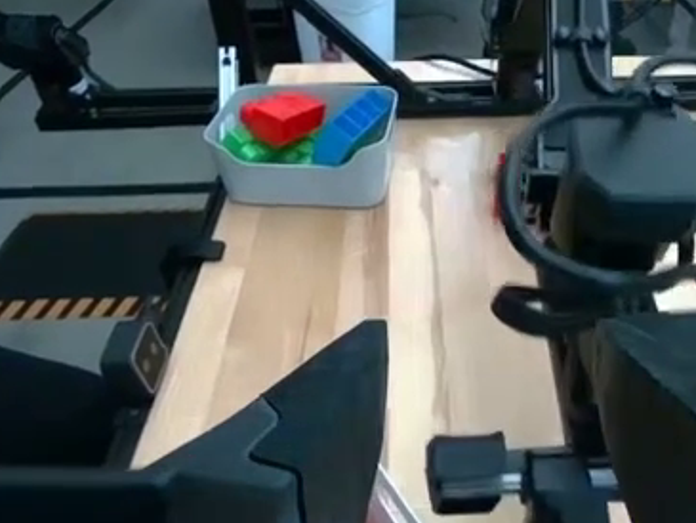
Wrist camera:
### Looking at this photo, what's the depth of the surface at (x=208, y=403)?
A. 375.6 cm
B. 50.5 cm
C. 192.4 cm
D. 98.6 cm
B

### What depth would a depth sensor at the camera report for the surface at (x=357, y=468)?
A. 8.4 cm
B. 17.8 cm
A

### How far off is the surface at (x=641, y=438) from whoever took this picture?
A. 8.2 cm
B. 55.4 cm
C. 29.3 cm
D. 15.5 cm
A

### Is the surface at (x=229, y=367) less than 29 cm from the camera?
A. Yes
B. No
B

### The surface at (x=380, y=8) is how far from the surface at (x=641, y=438)?
A. 149.3 cm
B. 241.2 cm
B

### Tell me how far into the scene the surface at (x=693, y=144) sits, measured from the camera.
A. 22.7 cm
B. 2.2 cm
C. 10.5 cm
D. 4.9 cm
A

